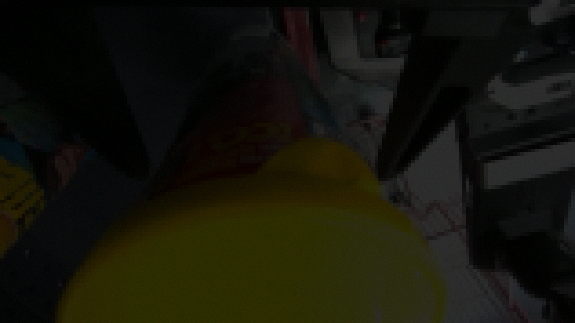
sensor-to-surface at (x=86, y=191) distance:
27.8 centimetres
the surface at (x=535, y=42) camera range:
35.9 centimetres
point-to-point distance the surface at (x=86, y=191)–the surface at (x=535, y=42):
53.2 centimetres
